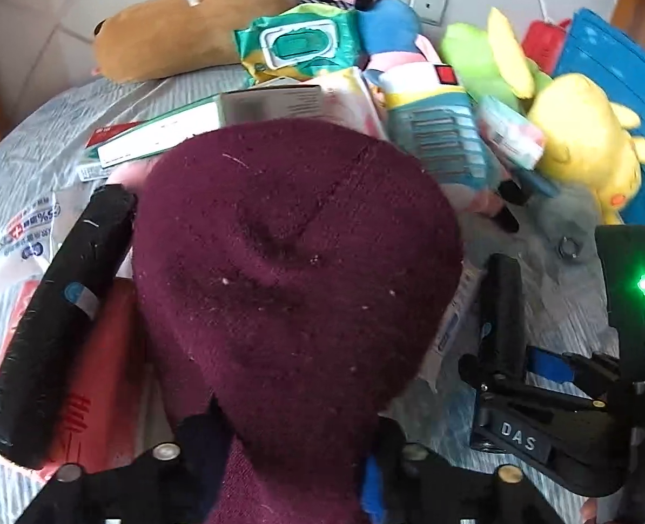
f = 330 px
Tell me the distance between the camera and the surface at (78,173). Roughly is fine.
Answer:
25 centimetres.
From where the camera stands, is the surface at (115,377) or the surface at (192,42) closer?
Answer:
The surface at (115,377).
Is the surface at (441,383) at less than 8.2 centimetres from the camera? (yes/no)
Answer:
No.
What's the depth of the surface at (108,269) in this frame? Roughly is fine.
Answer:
14 centimetres.
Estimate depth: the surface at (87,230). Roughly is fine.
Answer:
14 centimetres.
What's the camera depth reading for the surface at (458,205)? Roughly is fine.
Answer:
21 centimetres.
